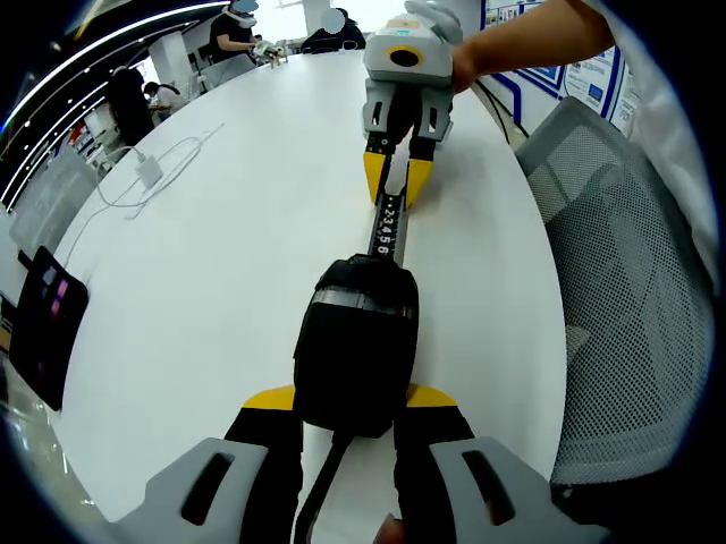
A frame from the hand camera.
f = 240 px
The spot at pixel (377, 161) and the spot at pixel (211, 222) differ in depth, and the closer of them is the spot at pixel (377, 161).
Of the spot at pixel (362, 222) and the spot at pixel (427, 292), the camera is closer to the spot at pixel (427, 292).
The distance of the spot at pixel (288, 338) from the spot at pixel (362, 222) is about 12.2 cm.
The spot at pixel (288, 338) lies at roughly 16.8 cm from the camera.
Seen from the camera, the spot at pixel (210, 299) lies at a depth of 18.6 cm.
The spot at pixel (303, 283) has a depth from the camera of 19.0 cm.
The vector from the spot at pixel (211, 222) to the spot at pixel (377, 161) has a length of 19.3 cm.
